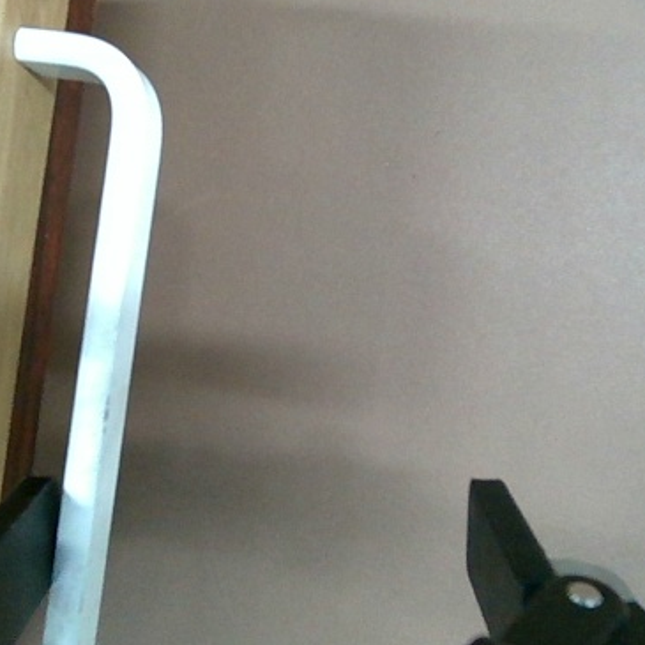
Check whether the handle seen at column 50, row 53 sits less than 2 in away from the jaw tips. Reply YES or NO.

NO

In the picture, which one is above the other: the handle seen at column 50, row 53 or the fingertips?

the handle seen at column 50, row 53

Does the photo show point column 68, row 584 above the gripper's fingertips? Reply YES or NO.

NO

